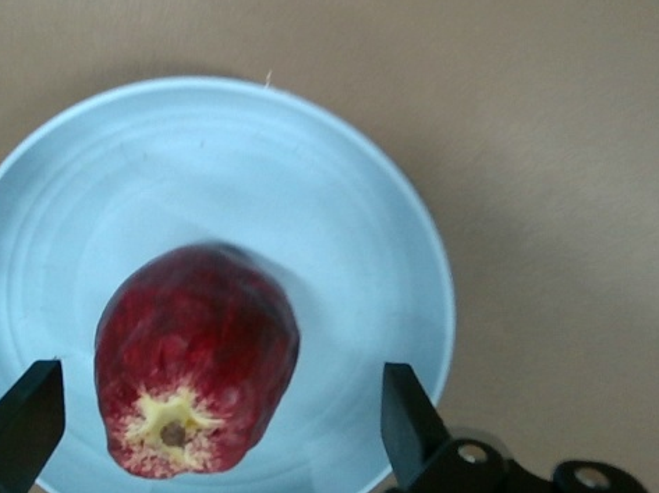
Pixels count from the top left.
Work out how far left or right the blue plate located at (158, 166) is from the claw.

left by 30mm

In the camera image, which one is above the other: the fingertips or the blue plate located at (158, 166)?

the blue plate located at (158, 166)

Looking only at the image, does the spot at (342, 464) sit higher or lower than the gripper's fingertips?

lower

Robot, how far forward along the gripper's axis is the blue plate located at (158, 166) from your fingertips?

62mm

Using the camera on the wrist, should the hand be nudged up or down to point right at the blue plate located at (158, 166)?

up

